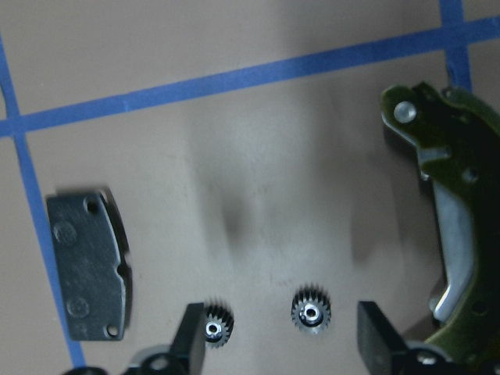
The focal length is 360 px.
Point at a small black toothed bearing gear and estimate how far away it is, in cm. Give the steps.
Position in the image: (219, 324)
Edge pixels: (219, 305), (219, 346)
Span in the image = 346 − 305 = 41 px
True span ≈ 2.2 cm
Distance from the camera = focal length × true span ÷ span in the image = 360 × 2.2 ÷ 41 = 19.3 cm
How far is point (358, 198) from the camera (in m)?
0.191
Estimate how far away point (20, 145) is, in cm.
21.3
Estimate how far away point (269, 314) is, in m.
0.209
